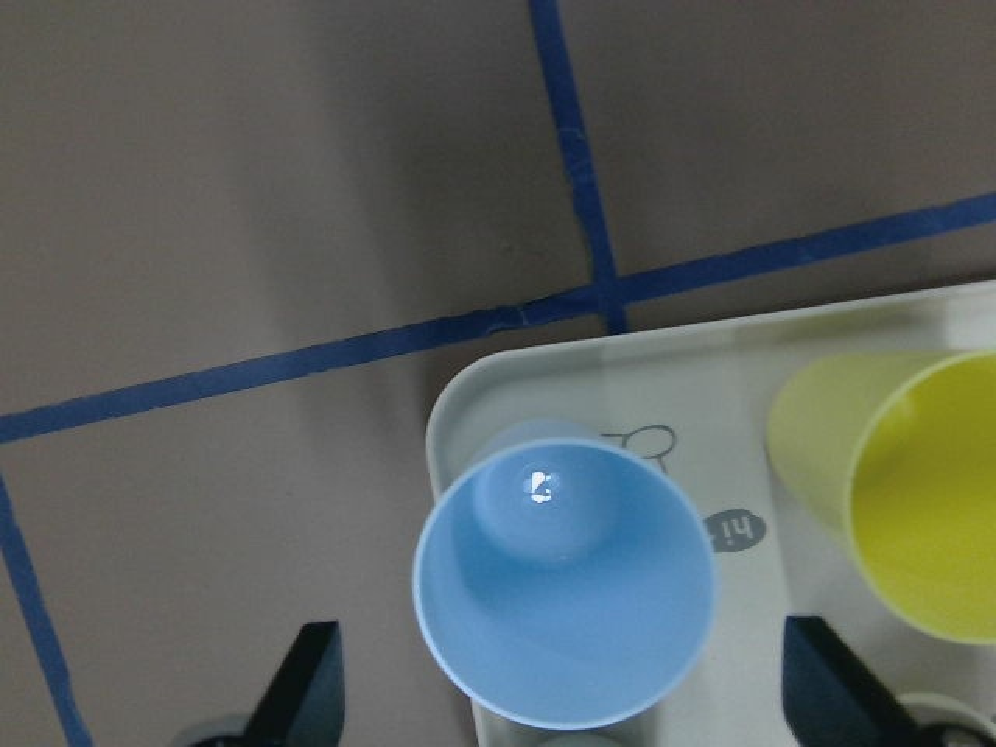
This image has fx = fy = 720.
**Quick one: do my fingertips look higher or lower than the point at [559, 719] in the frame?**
Higher

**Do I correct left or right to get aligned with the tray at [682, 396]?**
Right

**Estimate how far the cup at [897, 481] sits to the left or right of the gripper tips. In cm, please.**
11.6 centimeters right

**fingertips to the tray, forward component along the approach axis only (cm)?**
About 9.7 centimeters

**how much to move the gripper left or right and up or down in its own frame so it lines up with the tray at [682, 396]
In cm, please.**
5.0 centimeters right; 4.0 centimeters up

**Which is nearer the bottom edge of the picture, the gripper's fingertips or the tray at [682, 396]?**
The gripper's fingertips

